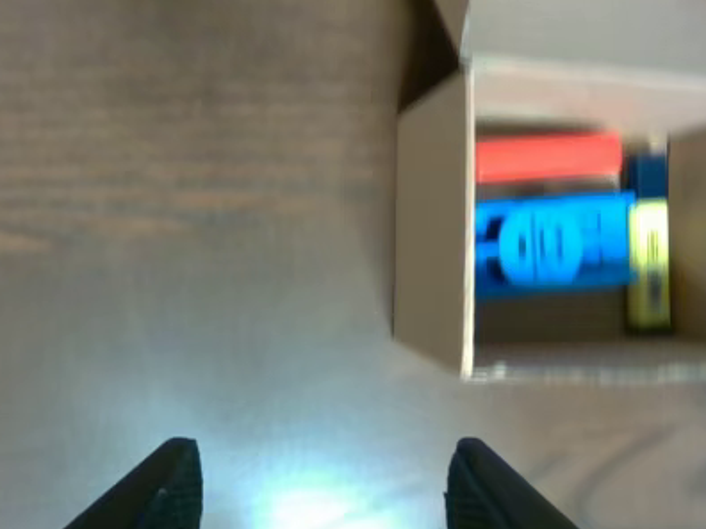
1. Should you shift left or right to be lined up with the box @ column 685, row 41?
Right.
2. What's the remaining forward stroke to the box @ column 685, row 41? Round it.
Roughly 24 cm.
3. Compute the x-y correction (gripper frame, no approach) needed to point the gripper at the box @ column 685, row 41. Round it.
Right by 19 cm, up by 5 cm.
